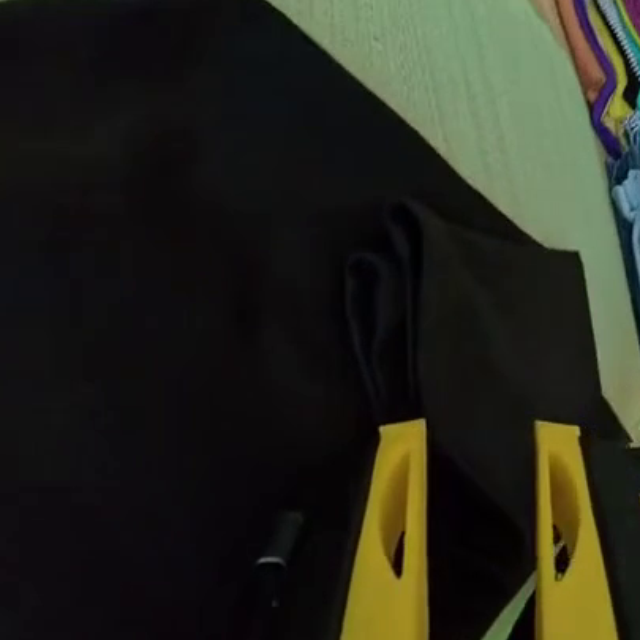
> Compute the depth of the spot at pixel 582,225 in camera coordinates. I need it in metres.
0.509 m
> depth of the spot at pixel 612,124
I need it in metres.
0.666 m
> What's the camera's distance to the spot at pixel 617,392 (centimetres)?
48.4 cm
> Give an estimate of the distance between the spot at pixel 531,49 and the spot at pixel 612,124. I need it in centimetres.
28.9 cm
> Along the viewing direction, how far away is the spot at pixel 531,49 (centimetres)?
50.7 cm
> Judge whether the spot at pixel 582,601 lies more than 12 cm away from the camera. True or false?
False
